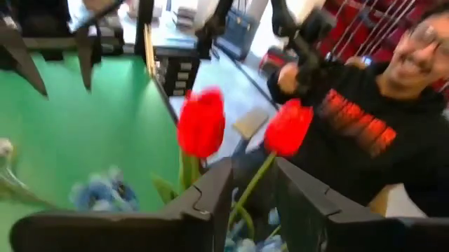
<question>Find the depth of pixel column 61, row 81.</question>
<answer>55.9 centimetres.</answer>
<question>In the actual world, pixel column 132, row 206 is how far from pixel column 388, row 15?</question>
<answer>401.5 centimetres.</answer>
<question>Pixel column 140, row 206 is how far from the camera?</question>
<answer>40.8 centimetres.</answer>
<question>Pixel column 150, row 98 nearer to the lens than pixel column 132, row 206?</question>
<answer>No.</answer>
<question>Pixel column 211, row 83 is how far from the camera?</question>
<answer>262.7 centimetres.</answer>
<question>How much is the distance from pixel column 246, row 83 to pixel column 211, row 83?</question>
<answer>55.1 centimetres.</answer>
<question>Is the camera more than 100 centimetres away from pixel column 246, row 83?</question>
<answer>Yes.</answer>
